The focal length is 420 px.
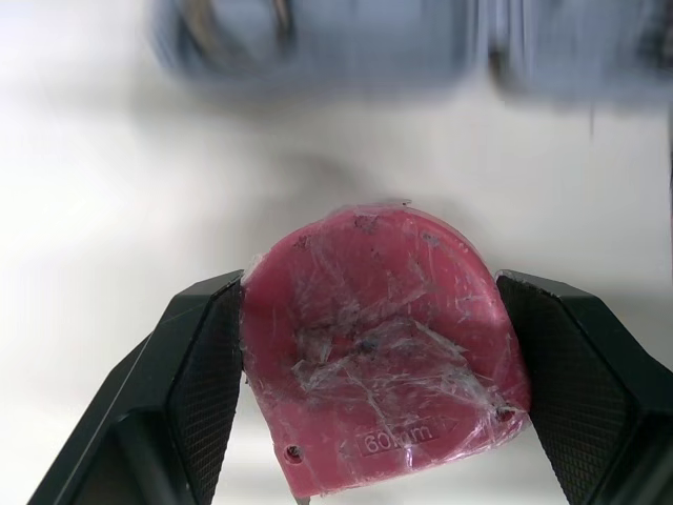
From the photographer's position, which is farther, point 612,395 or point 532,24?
point 532,24

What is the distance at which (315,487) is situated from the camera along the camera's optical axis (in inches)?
3.53

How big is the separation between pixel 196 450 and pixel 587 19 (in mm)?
194

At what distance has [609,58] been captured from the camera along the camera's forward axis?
0.517ft

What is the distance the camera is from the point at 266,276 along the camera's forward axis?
0.294 ft

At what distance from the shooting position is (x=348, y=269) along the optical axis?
87mm

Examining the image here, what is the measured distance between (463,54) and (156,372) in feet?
0.495

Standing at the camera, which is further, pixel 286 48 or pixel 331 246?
pixel 286 48

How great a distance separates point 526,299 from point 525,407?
0.022m

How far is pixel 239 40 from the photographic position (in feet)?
0.499

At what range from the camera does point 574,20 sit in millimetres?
158

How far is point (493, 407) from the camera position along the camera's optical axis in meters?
0.080

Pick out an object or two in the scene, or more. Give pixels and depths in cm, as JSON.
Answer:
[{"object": "red tape measure", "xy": [379, 358], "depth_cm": 8.5}]

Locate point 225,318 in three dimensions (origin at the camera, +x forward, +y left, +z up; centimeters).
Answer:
(8.3, 2.2, -1.3)

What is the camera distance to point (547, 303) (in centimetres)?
8.0

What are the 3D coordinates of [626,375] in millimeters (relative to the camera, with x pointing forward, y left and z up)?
(60, -43, -18)

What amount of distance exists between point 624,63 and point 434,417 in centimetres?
15.8

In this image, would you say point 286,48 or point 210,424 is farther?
point 286,48
